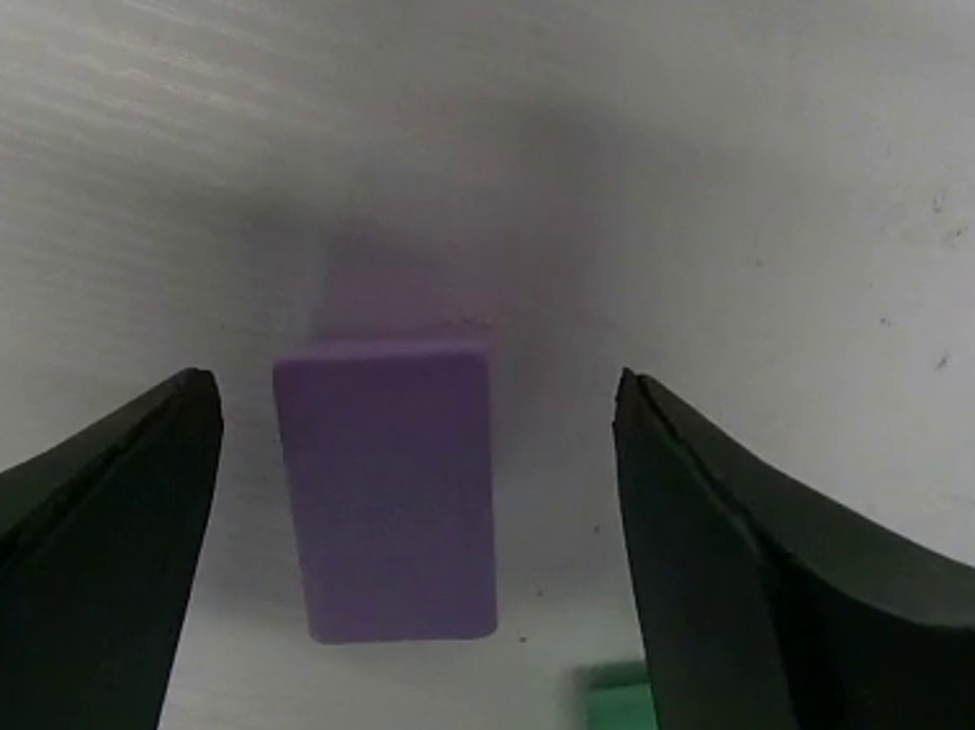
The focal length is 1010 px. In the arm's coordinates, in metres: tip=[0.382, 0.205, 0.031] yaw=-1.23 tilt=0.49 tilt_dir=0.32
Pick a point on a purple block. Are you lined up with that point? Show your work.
Purple block: at (387, 420)
Spot straight below the gripper: (416, 394)
Error right in the picture: about -0.004 m
Error up in the picture: about 0.000 m
Picture right, in the arm's axes = (cos(yaw), sin(yaw)) = (cos(-1.23), sin(-1.23)) = (0.334, -0.942)
Picture up, in the arm's axes = (-sin(yaw), cos(yaw)) = (0.942, 0.334)
Move = error right * picture right + error up * picture up = -0.004 * (0.334, -0.942) + 0.000 * (0.942, 0.334) = (-0.001, 0.004) m
New position = tip + move = (0.382, 0.205) + (-0.001, 0.004) = (0.381, 0.209) m
Distance to move = sqrt((-0.001)^2 + 0.004^2) = 0.004 m
Lined up (within 0.02 m)? 0.004 < 0.02, so yes
